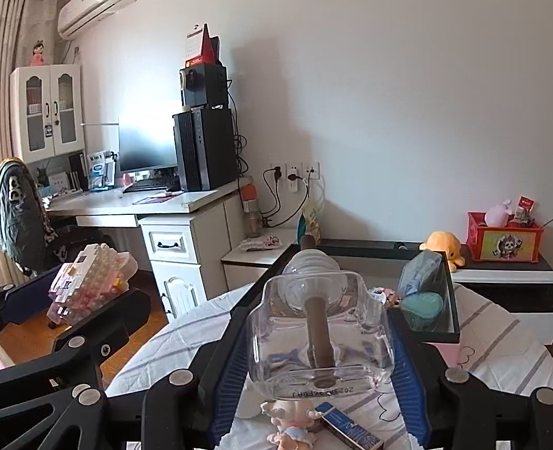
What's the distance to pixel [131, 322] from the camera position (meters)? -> 0.126
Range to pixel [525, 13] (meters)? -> 0.923
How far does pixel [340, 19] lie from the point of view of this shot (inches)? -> 50.7
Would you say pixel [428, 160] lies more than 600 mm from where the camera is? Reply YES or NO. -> YES
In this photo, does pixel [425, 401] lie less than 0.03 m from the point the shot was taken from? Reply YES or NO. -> NO
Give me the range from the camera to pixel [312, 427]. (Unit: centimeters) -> 26.8
